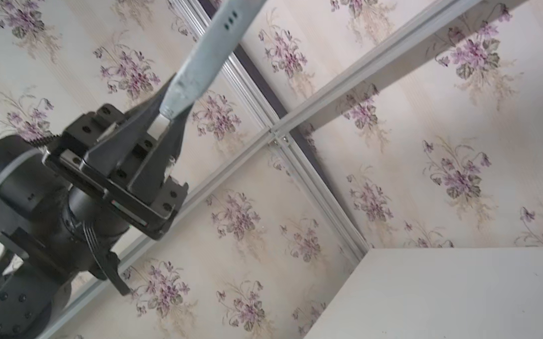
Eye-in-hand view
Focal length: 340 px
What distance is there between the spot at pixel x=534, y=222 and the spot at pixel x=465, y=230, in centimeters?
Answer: approx 11.5 cm
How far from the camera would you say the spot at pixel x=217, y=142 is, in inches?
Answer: The spot at pixel x=217, y=142 sits about 31.9 in away.
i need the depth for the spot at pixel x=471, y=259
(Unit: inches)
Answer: Roughly 24.6 in from the viewpoint.
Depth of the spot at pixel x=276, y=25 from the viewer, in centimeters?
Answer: Around 77.9 cm.
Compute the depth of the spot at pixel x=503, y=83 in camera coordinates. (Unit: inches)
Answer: The spot at pixel x=503, y=83 sits about 20.8 in away.
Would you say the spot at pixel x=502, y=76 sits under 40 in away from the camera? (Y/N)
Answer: Y
